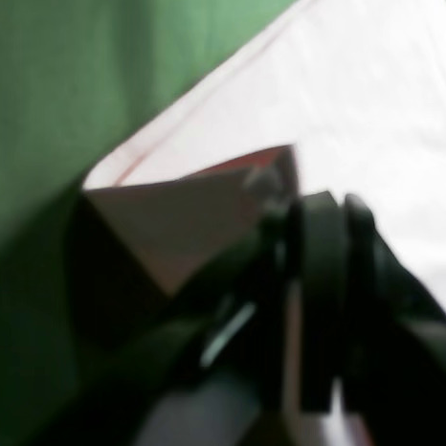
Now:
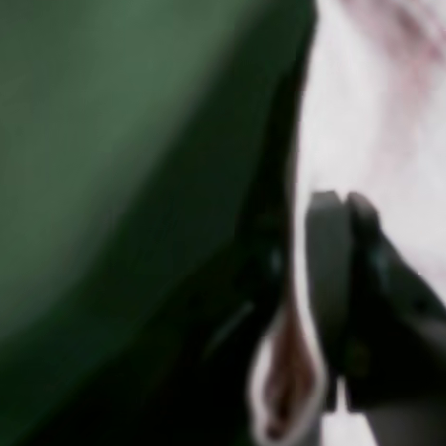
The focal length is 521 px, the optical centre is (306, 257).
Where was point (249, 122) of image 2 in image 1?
[36, 202]
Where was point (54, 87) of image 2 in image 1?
out of view
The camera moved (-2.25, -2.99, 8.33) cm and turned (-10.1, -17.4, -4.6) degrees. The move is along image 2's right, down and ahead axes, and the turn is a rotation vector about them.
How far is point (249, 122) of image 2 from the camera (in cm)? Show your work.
Match in image 1: (36, 202)
Lens distortion: small
With the camera's turn undone = (36, 202) rotated by (10.1, 17.4, 4.6) degrees = (217, 102)
Shift in x = 217 − 249 = -32 px
Pixels from centre = 217 − 306 = -89 px
Depth = (focal length × move right − pixels from centre × move ahead) / shift = (521 × (-2.25) − (-89) × 8.33) / (-32) = (-1172.25 − (-741.37)) / (-32) = -430.88 / (-32) = 13.5 cm
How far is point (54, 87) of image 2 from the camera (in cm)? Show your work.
Match in image 1: out of view, so can't triangulate
Depth by eye ≈ 11.2 cm
